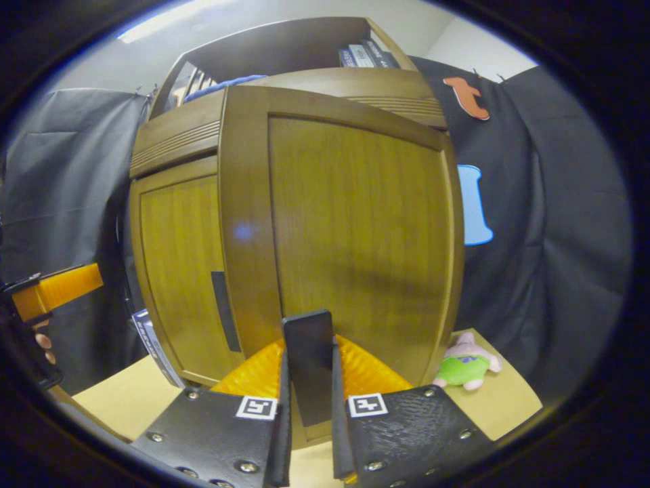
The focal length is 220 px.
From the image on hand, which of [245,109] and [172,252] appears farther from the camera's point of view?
[172,252]

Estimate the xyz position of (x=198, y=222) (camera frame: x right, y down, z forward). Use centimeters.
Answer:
(-18.7, -3.7, 28.1)

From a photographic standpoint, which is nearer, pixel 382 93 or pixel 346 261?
pixel 346 261

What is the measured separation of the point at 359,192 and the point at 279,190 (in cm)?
6.5

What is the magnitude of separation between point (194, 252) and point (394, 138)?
31.6cm

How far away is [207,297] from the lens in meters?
0.297

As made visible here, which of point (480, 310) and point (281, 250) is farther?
point (480, 310)

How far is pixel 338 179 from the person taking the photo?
16.1cm

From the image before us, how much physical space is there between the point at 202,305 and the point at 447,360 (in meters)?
0.576

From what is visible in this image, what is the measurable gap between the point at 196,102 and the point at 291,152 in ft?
1.008

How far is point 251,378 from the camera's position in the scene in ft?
0.270

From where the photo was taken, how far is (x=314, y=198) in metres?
0.155

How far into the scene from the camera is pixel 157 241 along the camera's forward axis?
0.294 meters

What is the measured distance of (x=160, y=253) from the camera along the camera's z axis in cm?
29.7

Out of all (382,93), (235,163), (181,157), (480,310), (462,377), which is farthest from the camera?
(480,310)

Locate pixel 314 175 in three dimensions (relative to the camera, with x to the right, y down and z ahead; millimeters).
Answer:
(-7, -58, 153)

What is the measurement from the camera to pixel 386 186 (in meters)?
0.183

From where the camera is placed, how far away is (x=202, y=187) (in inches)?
10.77

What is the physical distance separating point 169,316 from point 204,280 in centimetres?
14.6

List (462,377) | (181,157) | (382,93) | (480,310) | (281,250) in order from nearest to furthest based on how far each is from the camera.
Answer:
(281,250) → (382,93) → (181,157) → (462,377) → (480,310)

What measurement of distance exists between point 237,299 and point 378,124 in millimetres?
207

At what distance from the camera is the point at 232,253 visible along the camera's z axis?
0.132 meters

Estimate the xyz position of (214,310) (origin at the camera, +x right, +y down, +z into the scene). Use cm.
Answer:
(-17.6, 12.1, 30.0)
